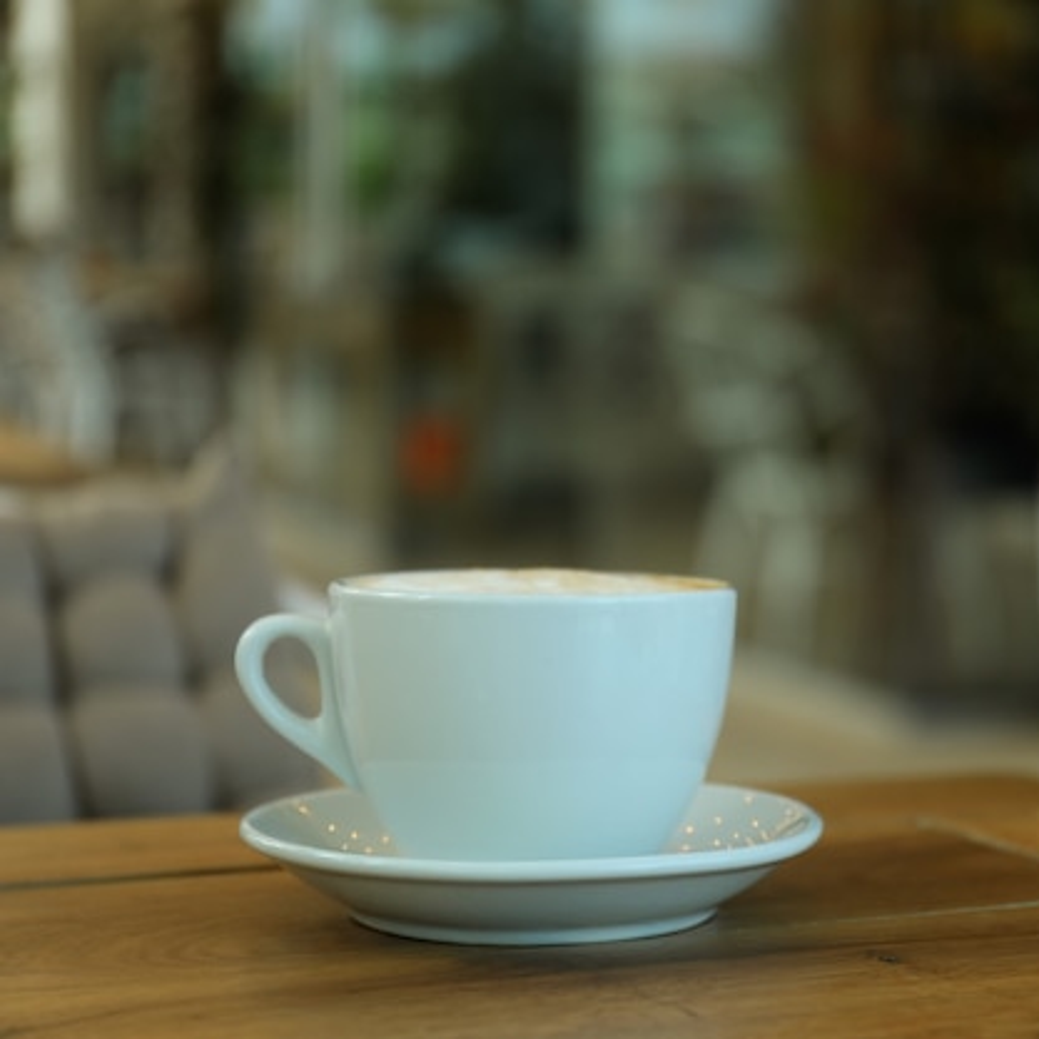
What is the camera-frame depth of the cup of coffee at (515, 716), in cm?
93.7
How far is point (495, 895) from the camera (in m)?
0.931
